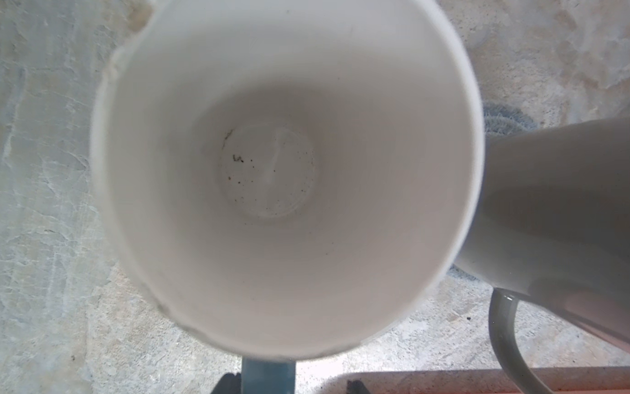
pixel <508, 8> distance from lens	20 centimetres
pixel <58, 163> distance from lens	15 centimetres
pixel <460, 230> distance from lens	7 centimetres
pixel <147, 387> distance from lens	17 centimetres
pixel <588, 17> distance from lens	21 centimetres
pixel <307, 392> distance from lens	19 centimetres
